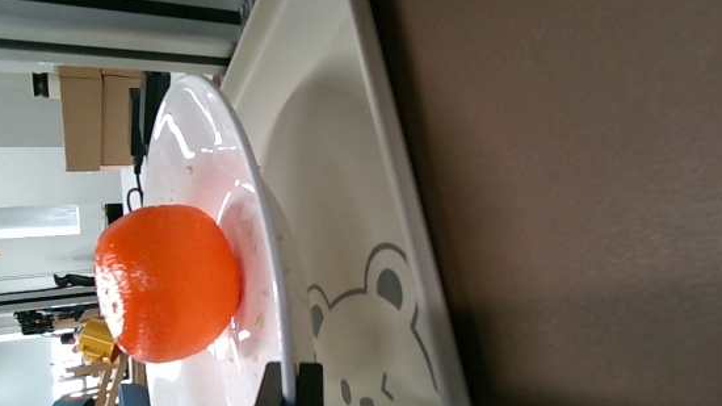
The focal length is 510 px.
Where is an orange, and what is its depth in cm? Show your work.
Location: (166, 266)
Edges: (153, 207), (183, 357)
Size in pixels = √((183 − 153)² + (357 − 207)²) = 153 px
Real size ≈ 7.0 cm
Distance from the camera = focal length × real size ÷ size in pixels = 510 × 7.0 ÷ 153 = 23.3 cm
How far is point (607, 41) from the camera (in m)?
0.109
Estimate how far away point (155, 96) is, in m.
0.660
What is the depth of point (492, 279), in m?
0.144
